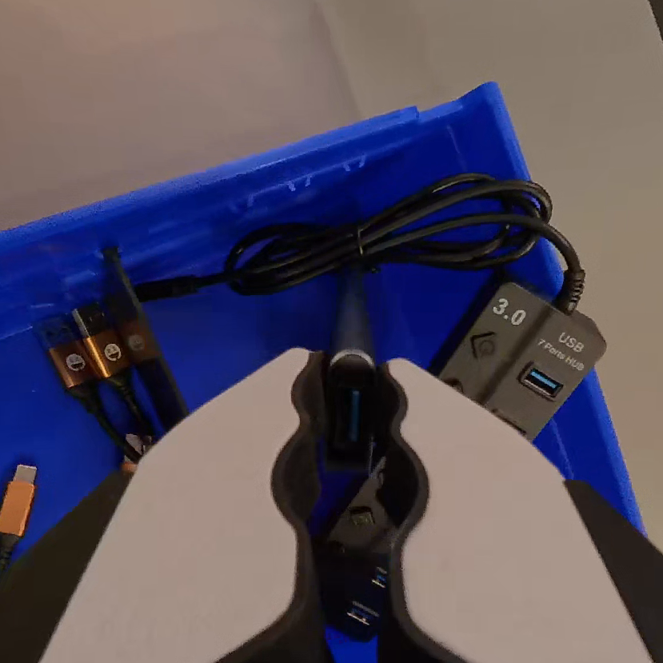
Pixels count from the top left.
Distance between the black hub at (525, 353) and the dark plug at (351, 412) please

roughly 12.0 cm

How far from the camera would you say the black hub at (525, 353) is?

Maybe 22.9 cm.

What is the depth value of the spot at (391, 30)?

Roughly 34.7 cm from the viewpoint.

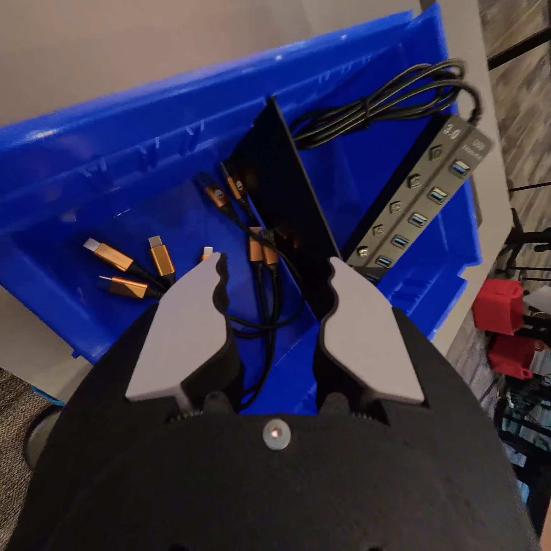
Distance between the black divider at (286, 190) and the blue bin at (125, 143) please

roughly 9.5 cm

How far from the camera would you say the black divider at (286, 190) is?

Maybe 15.8 cm.

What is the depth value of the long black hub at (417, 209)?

Roughly 19.2 cm from the viewpoint.

